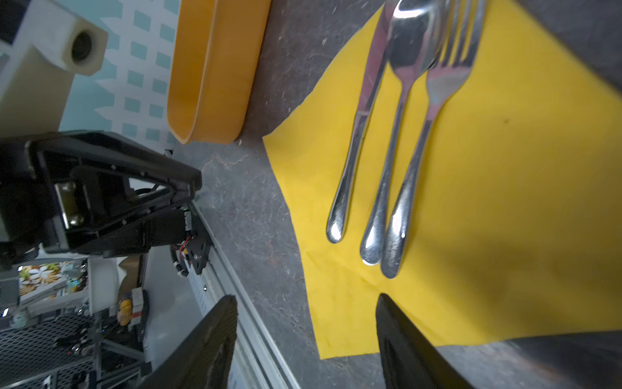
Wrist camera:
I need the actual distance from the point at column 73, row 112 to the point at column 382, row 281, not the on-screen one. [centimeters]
About 70.0 centimeters
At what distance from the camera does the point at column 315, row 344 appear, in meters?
About 0.191 meters
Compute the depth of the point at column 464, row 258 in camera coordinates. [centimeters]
About 11.7 centimeters
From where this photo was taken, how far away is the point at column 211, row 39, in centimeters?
About 22.8 centimeters
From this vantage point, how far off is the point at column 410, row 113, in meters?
About 0.140 meters
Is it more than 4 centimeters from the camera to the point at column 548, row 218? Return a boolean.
True
